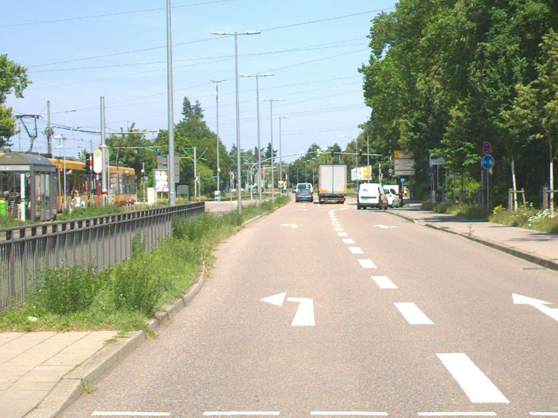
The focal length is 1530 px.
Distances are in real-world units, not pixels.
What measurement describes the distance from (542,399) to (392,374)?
180 centimetres

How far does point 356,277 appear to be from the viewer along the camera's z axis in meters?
25.0

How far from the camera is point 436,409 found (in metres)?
10.3

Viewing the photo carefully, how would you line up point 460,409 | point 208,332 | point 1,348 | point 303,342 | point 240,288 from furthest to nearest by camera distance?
point 240,288 → point 208,332 → point 303,342 → point 1,348 → point 460,409

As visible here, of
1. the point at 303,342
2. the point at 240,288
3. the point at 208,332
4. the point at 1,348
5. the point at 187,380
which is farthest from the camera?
the point at 240,288

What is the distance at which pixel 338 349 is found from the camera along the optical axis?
1398cm

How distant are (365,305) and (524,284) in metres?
5.13

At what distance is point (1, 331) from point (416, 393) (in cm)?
520

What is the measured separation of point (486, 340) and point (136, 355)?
3.76m

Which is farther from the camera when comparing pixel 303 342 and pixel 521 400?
pixel 303 342

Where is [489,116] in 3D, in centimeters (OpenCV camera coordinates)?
(965, -421, 6984)

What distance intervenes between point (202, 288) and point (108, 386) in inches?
369

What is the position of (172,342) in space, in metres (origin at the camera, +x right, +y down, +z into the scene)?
(-1.02, 1.27, 14.74)

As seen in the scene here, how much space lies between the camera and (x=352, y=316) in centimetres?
1751

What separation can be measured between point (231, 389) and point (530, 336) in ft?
15.8

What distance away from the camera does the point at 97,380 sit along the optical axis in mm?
11130

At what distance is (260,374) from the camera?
39.8 ft

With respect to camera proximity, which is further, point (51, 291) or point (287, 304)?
point (287, 304)

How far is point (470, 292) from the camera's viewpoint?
2158 cm

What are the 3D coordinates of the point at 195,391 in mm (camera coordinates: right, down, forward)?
(-614, 1331, 11247)

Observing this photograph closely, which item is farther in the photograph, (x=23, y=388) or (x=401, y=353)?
(x=401, y=353)

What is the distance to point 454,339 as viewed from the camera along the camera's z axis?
14.9 metres

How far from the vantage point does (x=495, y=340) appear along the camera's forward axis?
1478 centimetres
